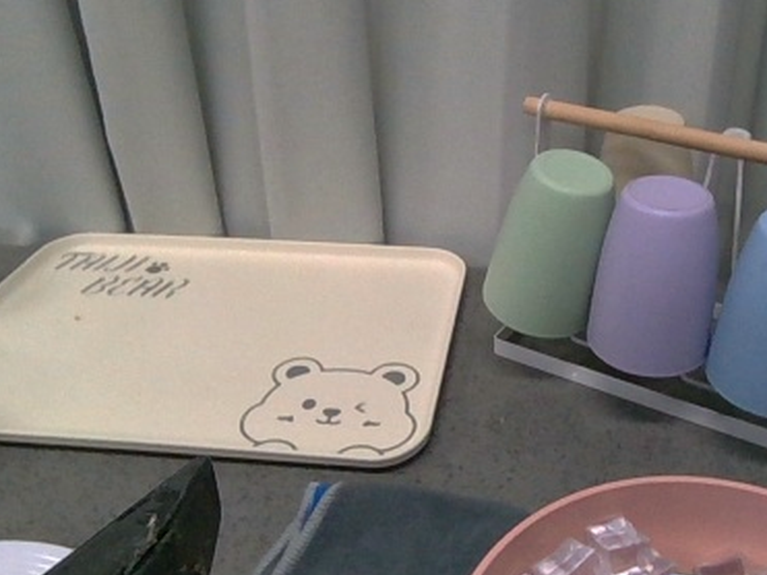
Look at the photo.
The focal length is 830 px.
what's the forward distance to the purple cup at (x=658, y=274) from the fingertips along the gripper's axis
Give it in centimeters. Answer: 34.0 cm
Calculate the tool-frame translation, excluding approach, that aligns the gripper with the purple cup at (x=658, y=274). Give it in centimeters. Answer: right: 9.8 cm, down: 15.7 cm
